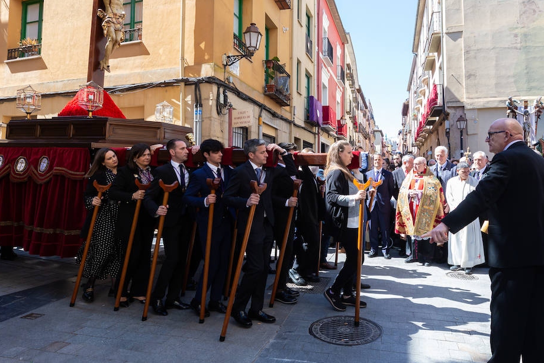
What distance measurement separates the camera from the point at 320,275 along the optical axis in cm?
659

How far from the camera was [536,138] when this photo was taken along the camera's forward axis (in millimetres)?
14319

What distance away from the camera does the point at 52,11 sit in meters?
12.0

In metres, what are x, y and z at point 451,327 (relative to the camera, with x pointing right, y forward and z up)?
(1.96, 4.23, -1.58)

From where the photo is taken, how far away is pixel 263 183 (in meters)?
4.32

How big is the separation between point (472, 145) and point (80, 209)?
17.0m

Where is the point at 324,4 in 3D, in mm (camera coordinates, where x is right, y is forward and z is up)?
(3162, 22775, 10637)

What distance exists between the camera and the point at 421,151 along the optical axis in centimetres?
3554

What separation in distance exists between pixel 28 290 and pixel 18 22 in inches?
431

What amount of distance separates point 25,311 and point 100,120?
2726 mm

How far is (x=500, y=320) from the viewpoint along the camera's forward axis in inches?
118

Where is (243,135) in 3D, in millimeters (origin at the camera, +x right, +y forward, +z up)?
(-871, 12542, 1492)

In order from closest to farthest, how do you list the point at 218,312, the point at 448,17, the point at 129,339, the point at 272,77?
the point at 129,339 < the point at 218,312 < the point at 272,77 < the point at 448,17

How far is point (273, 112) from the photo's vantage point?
14.4 metres

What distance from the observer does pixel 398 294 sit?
5443 millimetres

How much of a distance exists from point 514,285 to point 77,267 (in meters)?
6.61

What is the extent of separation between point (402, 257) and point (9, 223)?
7003mm

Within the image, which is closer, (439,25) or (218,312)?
(218,312)

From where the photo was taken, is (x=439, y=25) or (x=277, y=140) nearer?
(x=277, y=140)

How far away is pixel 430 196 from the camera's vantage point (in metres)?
7.15

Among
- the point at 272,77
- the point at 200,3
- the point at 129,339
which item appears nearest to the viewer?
the point at 129,339

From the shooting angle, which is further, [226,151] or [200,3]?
[200,3]

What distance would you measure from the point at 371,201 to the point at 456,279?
6.46 ft
